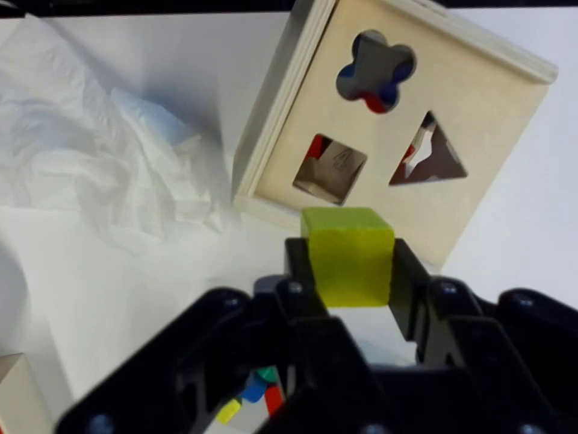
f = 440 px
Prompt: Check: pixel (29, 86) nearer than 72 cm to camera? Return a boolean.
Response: true

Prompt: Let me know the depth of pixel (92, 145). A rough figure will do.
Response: 34 cm

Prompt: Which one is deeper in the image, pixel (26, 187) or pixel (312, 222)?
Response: pixel (26, 187)

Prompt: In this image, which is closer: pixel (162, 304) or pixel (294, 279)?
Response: pixel (294, 279)

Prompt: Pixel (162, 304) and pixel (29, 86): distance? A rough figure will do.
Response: 22 cm

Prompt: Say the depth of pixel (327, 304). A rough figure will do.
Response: 16 cm

